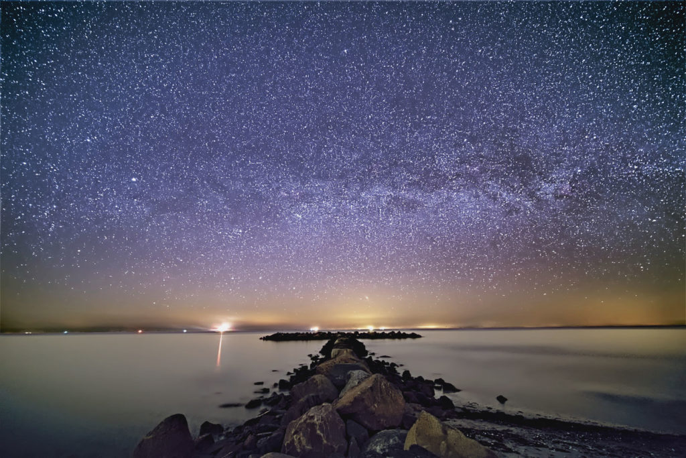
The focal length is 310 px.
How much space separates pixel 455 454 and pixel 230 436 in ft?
22.9

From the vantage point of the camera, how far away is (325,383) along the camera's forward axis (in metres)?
10.2

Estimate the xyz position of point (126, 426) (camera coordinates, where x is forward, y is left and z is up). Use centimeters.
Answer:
(1200, 832, -758)

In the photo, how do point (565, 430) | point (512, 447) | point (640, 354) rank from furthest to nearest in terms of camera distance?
point (640, 354) → point (565, 430) → point (512, 447)

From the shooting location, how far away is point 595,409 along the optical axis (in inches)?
500

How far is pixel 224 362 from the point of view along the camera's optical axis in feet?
105

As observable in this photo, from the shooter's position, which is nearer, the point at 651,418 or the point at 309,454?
the point at 309,454

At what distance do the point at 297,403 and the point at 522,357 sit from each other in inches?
1373

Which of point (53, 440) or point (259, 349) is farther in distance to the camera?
point (259, 349)

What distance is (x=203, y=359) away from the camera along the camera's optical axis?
3497 cm

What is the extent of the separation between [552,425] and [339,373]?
7187 mm

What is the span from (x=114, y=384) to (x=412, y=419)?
2160 cm

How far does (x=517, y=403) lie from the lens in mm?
13070

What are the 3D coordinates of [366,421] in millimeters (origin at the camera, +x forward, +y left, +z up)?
(7684, -586, -4740)

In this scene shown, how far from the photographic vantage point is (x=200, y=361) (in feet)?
110

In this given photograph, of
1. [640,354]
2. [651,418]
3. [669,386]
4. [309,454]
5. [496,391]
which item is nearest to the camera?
[309,454]

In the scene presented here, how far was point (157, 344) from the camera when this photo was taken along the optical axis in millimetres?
67438

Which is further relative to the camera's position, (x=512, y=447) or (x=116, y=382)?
(x=116, y=382)

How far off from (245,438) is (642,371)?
31331 millimetres

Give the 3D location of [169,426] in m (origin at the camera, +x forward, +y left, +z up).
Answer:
(7.96, 4.42, -5.05)

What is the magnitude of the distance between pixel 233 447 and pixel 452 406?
7.84 meters

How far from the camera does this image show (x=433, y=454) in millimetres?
5930

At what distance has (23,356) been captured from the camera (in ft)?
139
